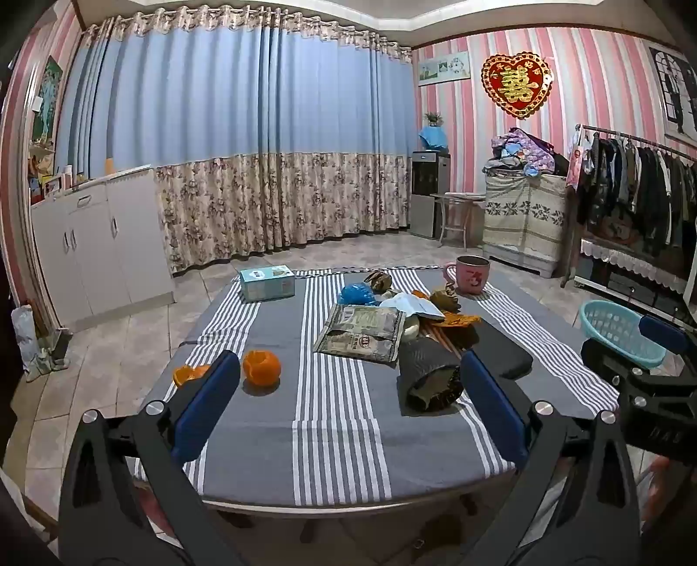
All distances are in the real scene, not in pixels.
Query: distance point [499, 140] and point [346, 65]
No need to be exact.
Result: Around 1.8 metres.
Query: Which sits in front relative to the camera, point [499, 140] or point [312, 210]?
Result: Going with point [499, 140].
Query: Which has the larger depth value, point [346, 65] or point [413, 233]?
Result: I think point [413, 233].
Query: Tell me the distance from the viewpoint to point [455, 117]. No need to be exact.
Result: The camera is 2.6 metres from point [455, 117].
